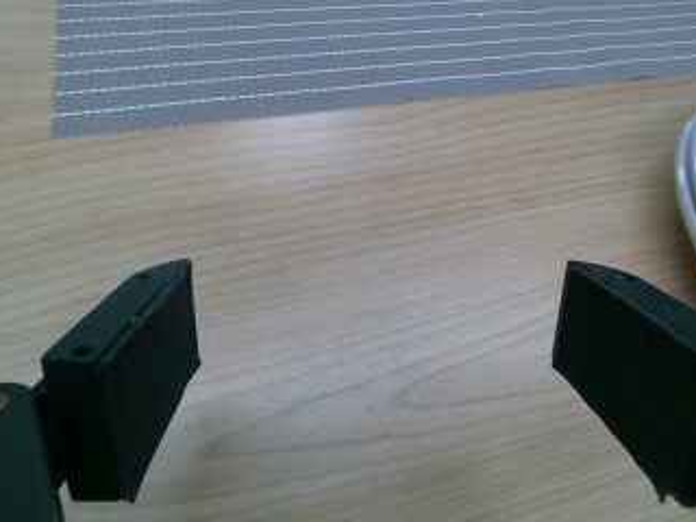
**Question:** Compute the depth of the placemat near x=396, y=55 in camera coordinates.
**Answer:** About 8.7 in.

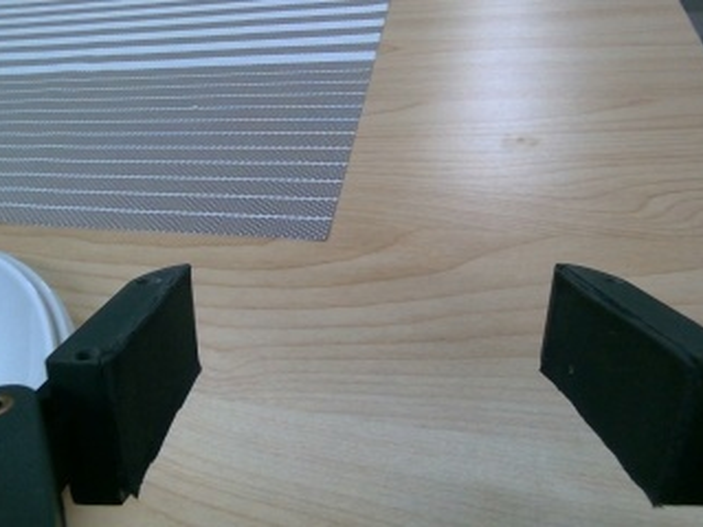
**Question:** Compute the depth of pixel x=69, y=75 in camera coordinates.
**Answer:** About 13.3 in.

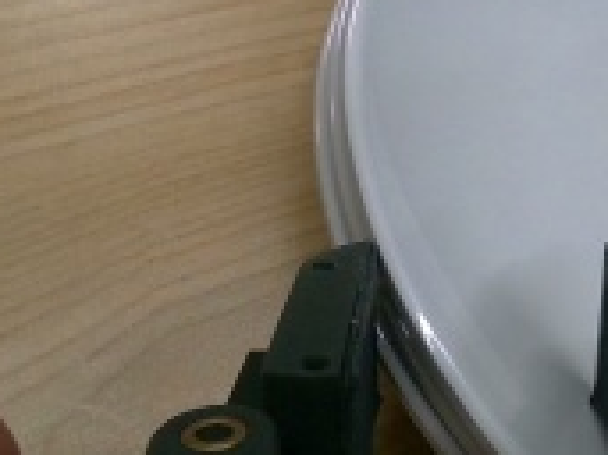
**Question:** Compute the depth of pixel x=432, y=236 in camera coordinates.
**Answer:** About 4.3 in.

